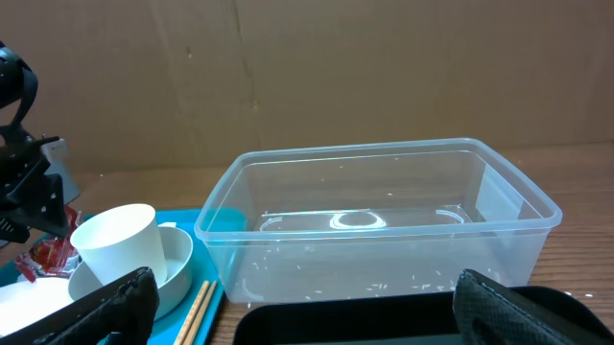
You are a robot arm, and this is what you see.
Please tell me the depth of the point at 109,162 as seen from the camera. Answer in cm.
69.1
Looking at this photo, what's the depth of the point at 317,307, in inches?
10.1
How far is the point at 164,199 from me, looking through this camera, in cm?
55.3
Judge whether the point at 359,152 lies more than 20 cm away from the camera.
yes
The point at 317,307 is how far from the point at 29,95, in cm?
37.5
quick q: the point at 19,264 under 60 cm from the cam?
yes
